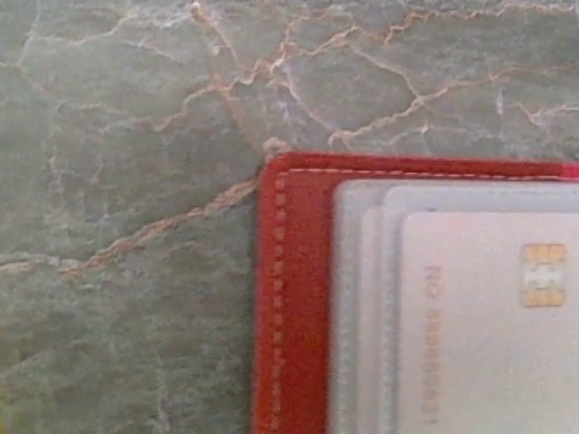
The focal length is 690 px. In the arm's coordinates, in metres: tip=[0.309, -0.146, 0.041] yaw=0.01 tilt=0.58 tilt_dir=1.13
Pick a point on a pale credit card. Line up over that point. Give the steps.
Pale credit card: pixel (531, 373)
Spot straight below the gripper: (285, 351)
Gap right in the image ≈ 0.049 m
Gap up in the image ≈ -0.007 m
Image right, in the arm's axes = (cos(yaw), sin(yaw)) = (cos(0.01), sin(0.01)) = (1.000, 0.010)
Image up, in the arm's axes = (-sin(yaw), cos(yaw)) = (-0.010, 1.000)
Move = gap right × image right + gap up × image up = 0.049 × (1.000, 0.010) + (-0.007) × (-0.010, 1.000) = (0.049, -0.007) m
Goal = tip + move = (0.309, -0.146) + (0.049, -0.007) = (0.358, -0.153) m
Distance to move = √(0.049² + (-0.007)²) = 0.049 m
Lined up before moving (within 0.02 m)? 0.049 ≥ 0.02, so no
